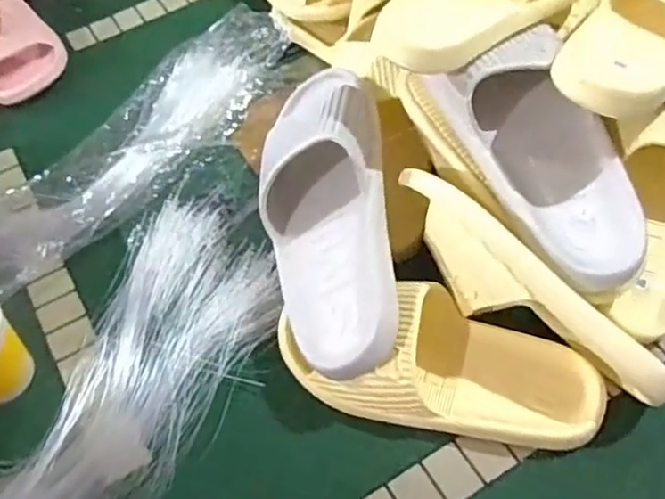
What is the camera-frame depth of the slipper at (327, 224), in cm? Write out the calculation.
Edge pixels: (310, 76), (340, 380)
Actual span across the view ≈ 24.8 cm
Span in the image = √((340 - 310)² + (380 - 76)²) = 305 px
Focal length ≈ 660 px
Depth = focal length · actual span / span in the image = 660 · 24.8 / 305 = 53.7 cm
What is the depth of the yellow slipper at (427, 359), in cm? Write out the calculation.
Edge pixels: (277, 330), (606, 387)
Actual span across the view ≈ 25.8 cm
Span in the image = √((606 - 277)² + (387 - 330)²) = 334 px
Depth = focal length · actual span / span in the image = 660 · 25.8 / 334 = 51.0 cm
